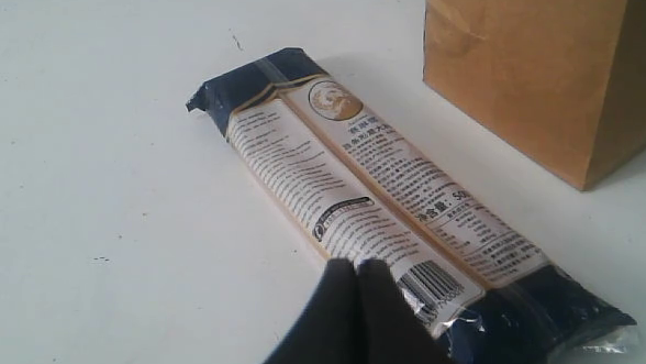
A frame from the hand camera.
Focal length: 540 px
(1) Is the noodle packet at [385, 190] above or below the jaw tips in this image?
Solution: The noodle packet at [385, 190] appears above the jaw tips in the image.
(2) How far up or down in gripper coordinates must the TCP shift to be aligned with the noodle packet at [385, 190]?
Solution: The TCP, moving up or down in the gripper frame to center on the noodle packet at [385, 190], needs to go 45 mm down.
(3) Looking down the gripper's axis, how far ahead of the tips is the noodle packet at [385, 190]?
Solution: In the gripper's forward direction, the gap from the tips to the noodle packet at [385, 190] measures 156 mm.
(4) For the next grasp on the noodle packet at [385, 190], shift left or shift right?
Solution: To bring the tool in line with the noodle packet at [385, 190], nudge it right.
